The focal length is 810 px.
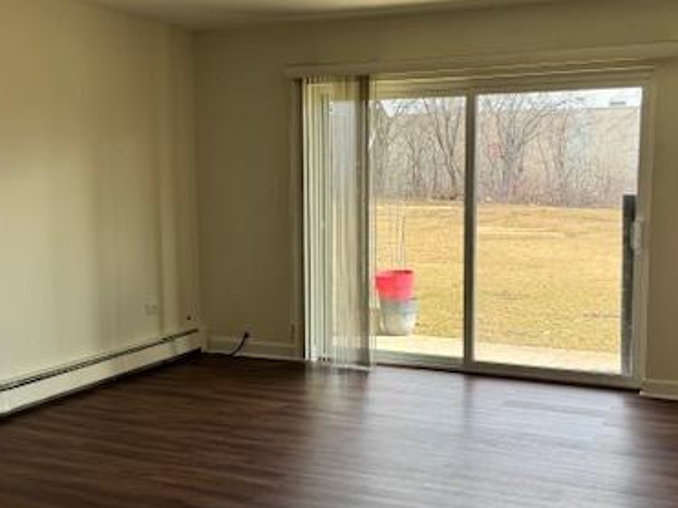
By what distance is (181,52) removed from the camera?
6165 millimetres

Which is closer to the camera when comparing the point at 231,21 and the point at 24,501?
the point at 24,501

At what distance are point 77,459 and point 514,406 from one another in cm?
241

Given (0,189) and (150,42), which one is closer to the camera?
(0,189)

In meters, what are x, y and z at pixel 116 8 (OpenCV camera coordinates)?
(-1.45, -1.60, 5.41)

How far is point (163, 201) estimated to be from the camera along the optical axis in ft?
19.9

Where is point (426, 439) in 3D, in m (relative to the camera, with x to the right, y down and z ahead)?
(0.46, 0.96, 4.18)

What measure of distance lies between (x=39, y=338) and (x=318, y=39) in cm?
275

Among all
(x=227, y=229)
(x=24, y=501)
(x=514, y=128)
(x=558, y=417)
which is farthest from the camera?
(x=227, y=229)

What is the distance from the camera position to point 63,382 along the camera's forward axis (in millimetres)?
5153

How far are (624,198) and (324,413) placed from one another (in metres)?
2.29

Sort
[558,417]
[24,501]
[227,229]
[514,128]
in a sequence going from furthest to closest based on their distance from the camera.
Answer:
[227,229] → [514,128] → [558,417] → [24,501]

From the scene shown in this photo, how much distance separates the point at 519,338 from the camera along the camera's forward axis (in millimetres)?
5450

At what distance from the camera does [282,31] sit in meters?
5.94

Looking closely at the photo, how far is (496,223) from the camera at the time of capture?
545 centimetres

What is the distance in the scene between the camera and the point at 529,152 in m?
5.31

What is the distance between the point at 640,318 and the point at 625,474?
1552 mm

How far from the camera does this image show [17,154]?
4847 millimetres

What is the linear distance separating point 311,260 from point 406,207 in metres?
0.81

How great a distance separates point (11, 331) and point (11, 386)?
32cm

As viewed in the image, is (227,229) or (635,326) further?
(227,229)

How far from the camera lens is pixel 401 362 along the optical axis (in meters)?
5.81

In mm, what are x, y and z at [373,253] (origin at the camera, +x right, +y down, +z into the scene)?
(250, -6, 5746)
